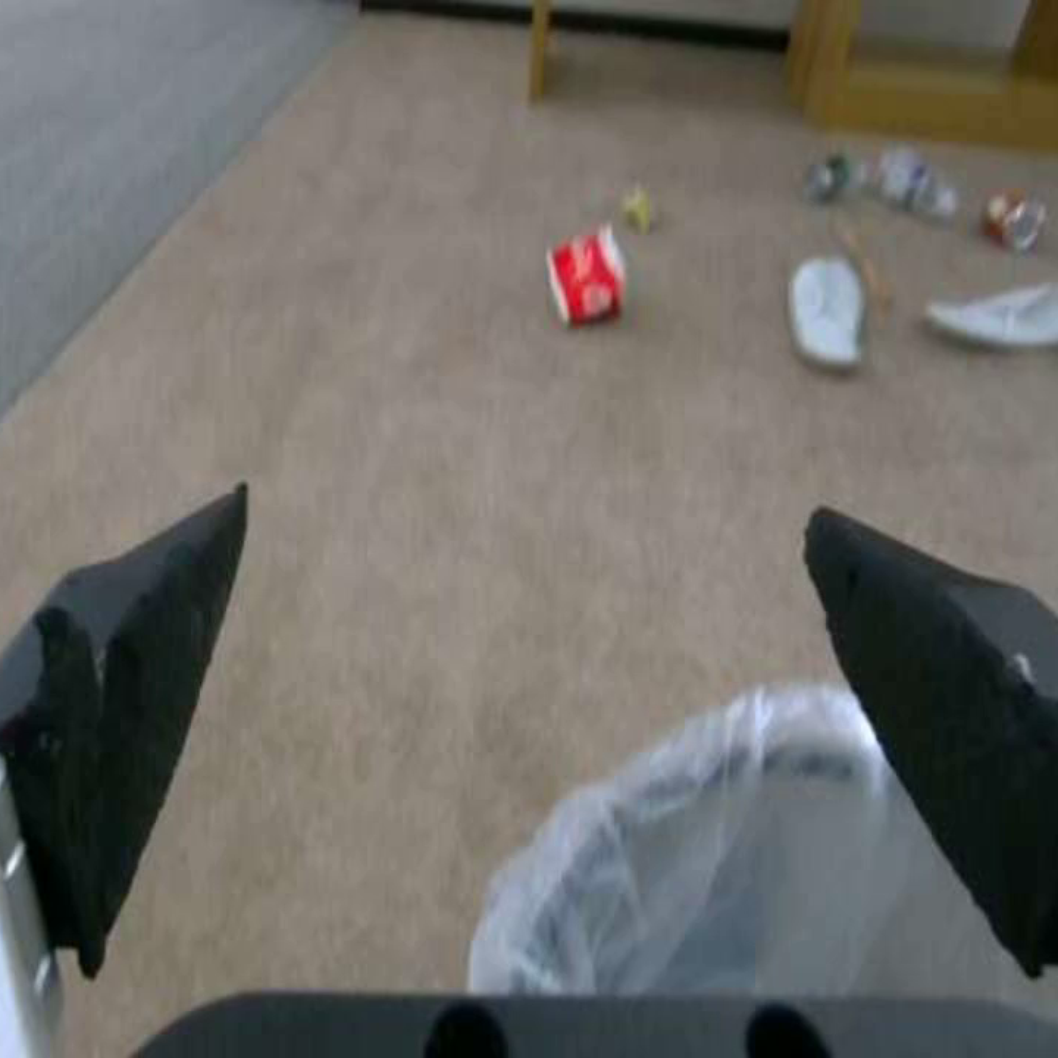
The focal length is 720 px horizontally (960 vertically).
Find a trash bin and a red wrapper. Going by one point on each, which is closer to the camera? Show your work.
Trash bin: pixel (754, 857), depth ≈ 27.2 cm
Red wrapper: pixel (584, 266), depth ≈ 101.8 cm
Compare the depths: 27.2 < 101.8
Closer to the camera: trash bin
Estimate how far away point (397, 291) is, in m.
1.03
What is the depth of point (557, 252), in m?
1.07
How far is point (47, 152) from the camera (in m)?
1.34
